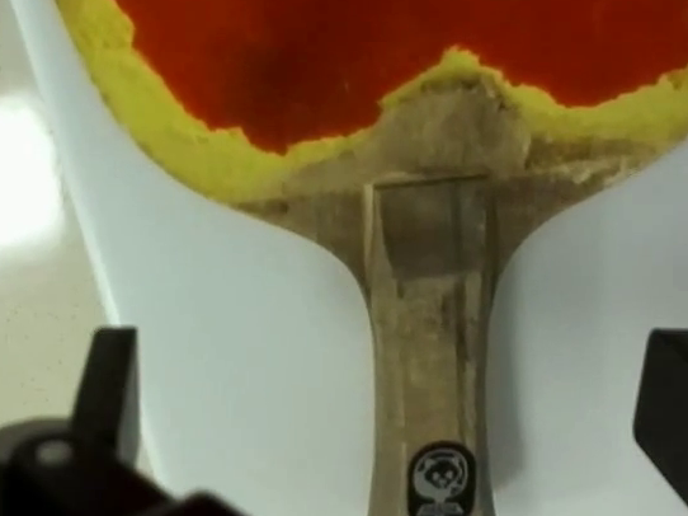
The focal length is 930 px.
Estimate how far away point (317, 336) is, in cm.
21.4
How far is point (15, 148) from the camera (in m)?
1.142
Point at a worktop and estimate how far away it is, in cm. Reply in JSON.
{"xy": [257, 343], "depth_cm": 21.5}
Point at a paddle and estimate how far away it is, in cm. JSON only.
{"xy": [410, 26], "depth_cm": 18.0}
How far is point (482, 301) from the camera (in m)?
0.196
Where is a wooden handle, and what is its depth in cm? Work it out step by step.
Position in the image: (433, 370)
Edge pixels: (376, 373), (483, 372)
Size in the image = sqrt((483 - 376)^2 + (373 - 372)^2) = 107 px
Physical size ≈ 2.3 cm
Depth = focal length * physical size / size in the image = 930 * 2.3 / 107 = 20.0 cm
